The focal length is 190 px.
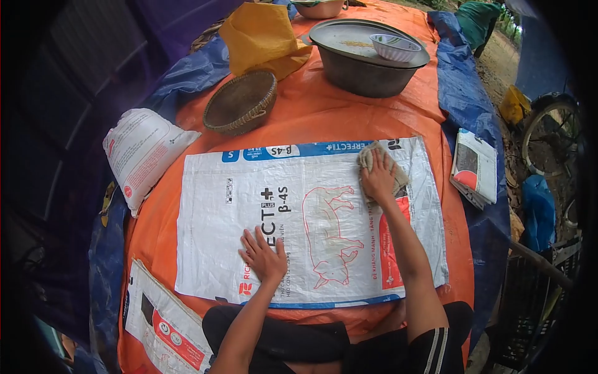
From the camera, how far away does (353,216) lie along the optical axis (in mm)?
528

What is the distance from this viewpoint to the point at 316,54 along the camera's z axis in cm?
84.1

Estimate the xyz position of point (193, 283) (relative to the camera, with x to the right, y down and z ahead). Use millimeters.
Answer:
(-327, 310, 485)

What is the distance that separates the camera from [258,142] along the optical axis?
24.84 inches

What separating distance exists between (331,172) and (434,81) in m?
0.833

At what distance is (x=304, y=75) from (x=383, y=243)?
73.7 cm

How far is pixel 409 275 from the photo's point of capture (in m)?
0.315

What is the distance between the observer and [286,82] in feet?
2.527

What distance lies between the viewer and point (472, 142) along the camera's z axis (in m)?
0.487

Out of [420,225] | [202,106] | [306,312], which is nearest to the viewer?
[306,312]

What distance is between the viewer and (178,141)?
2.164ft

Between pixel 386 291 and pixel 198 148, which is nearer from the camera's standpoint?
pixel 386 291

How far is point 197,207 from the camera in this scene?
57.8 cm

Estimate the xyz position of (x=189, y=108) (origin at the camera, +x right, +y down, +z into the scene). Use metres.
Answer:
(-0.524, -0.381, 0.774)

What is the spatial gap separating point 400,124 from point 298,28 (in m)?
1.110

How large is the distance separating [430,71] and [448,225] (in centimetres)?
85.6

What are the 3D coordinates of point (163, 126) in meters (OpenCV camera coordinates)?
(-0.551, -0.246, 0.621)

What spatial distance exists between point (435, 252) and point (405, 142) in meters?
0.369

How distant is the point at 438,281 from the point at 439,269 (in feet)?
0.127

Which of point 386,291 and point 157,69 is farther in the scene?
point 157,69

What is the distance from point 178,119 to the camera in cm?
76.9

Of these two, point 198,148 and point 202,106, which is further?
point 202,106

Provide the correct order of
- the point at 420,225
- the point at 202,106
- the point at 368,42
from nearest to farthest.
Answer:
the point at 420,225, the point at 368,42, the point at 202,106
